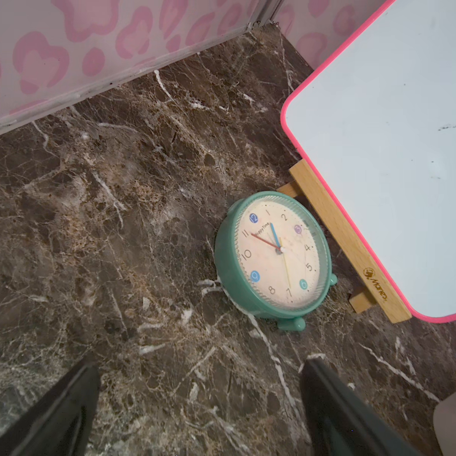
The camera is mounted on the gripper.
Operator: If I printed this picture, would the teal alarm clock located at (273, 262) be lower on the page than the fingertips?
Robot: no
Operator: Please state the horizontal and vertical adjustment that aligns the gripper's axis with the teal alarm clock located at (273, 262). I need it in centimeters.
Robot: 7.3 cm to the right and 5.7 cm down
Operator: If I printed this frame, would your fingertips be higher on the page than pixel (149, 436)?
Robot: yes
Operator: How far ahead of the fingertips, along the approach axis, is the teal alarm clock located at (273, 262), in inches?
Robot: 6.0 in
